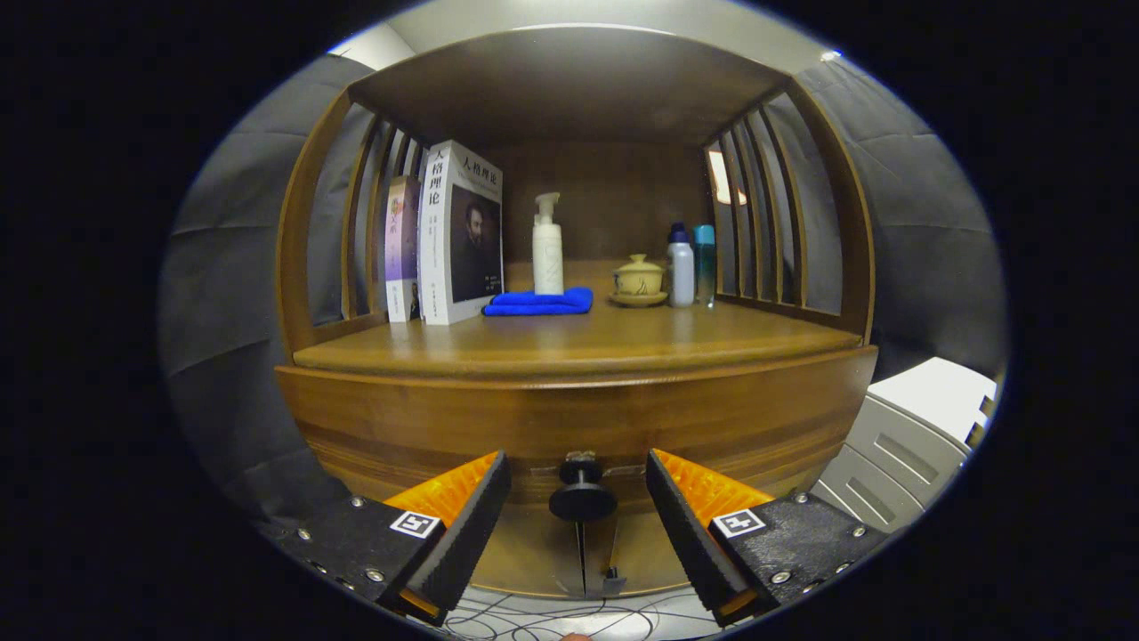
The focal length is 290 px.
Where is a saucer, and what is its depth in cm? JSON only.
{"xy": [626, 299], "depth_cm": 39.4}
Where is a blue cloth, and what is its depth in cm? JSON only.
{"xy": [516, 304], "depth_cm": 36.4}
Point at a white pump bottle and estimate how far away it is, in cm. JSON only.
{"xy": [547, 232], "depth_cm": 39.0}
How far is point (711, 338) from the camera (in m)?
0.214
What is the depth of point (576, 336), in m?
0.237
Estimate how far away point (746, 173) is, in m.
0.322
